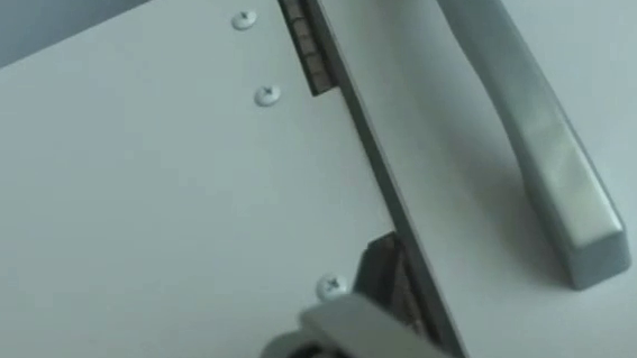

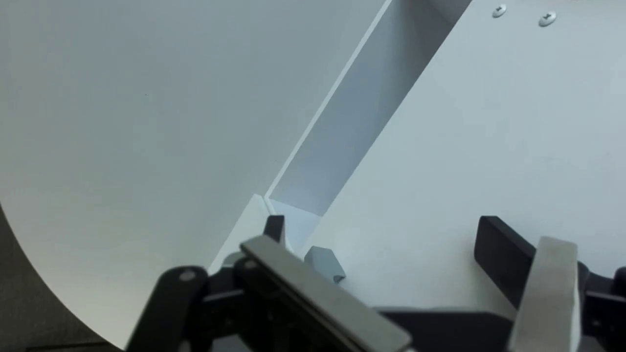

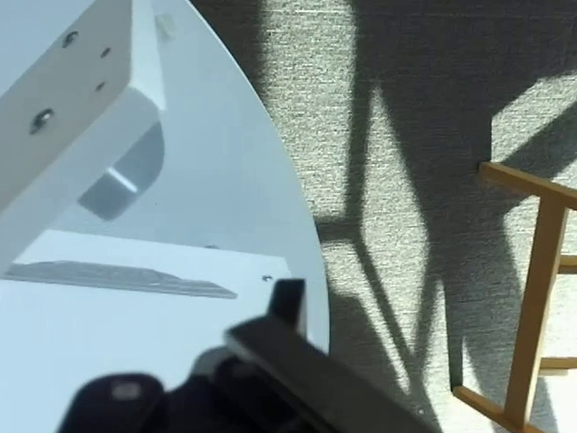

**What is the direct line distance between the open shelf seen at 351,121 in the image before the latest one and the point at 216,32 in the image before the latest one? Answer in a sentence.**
Measured point to point, the open shelf seen at 351,121 in the image before the latest one and the point at 216,32 in the image before the latest one are 15.9 centimetres apart.

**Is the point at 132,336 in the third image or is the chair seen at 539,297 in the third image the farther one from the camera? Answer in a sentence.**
Between the chair seen at 539,297 in the third image and the point at 132,336 in the third image, the one that lies farther from the camera is the chair seen at 539,297 in the third image.

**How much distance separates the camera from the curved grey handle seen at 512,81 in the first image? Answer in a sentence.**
The camera sees the curved grey handle seen at 512,81 in the first image at a depth of 16.6 centimetres.

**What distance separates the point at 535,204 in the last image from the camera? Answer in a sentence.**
Measured from the camera, the point at 535,204 in the last image is 142.0 centimetres away.

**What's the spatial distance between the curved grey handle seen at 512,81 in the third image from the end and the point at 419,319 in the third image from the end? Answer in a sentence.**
Between the curved grey handle seen at 512,81 in the third image from the end and the point at 419,319 in the third image from the end, the distance is 6.0 centimetres.

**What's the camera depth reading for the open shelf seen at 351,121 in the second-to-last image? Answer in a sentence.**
Measured from the camera, the open shelf seen at 351,121 in the second-to-last image is 37.1 centimetres away.

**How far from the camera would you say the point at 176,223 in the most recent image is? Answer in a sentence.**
The z-distance from the camera to the point at 176,223 in the most recent image is 53.7 centimetres.

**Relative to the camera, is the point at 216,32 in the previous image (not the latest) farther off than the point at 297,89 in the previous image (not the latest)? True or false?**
False.

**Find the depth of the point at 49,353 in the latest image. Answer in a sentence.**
Seen from the camera, the point at 49,353 in the latest image lies at a depth of 35.1 centimetres.

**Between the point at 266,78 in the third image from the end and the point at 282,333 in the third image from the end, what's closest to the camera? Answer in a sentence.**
Comparing the point at 266,78 in the third image from the end and the point at 282,333 in the third image from the end, the smaller distance from the camera belongs to the point at 282,333 in the third image from the end.

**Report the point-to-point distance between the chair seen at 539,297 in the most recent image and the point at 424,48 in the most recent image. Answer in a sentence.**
Measured point to point, the chair seen at 539,297 in the most recent image and the point at 424,48 in the most recent image are 56.2 centimetres apart.

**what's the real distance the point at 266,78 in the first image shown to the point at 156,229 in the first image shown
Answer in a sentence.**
The real-world distance between the point at 266,78 in the first image shown and the point at 156,229 in the first image shown is approximately 5.1 centimetres.

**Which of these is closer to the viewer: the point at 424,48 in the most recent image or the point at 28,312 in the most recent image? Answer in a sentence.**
Between the point at 424,48 in the most recent image and the point at 28,312 in the most recent image, the lens is nearest to the point at 28,312 in the most recent image.

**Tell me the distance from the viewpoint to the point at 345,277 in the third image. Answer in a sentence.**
The z-distance from the camera to the point at 345,277 in the third image is 140.5 centimetres.

